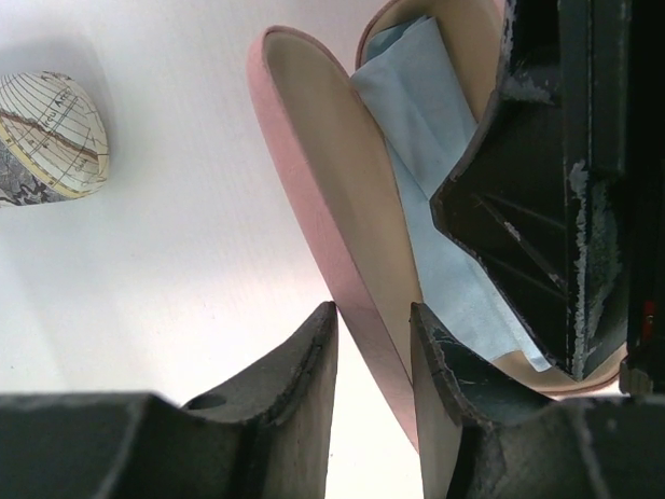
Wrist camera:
What lateral correction lines the TCP up with the light-blue cloth at (406, 83) in centimeters?
1.3 cm right.
How much distance separates the camera from the grey map-patterned case at (10, 128) in centimeters?
Approx. 20.8 cm.
remaining fingertip advance to the light-blue cloth at (406, 83) in centimeters?
Approx. 7.9 cm.
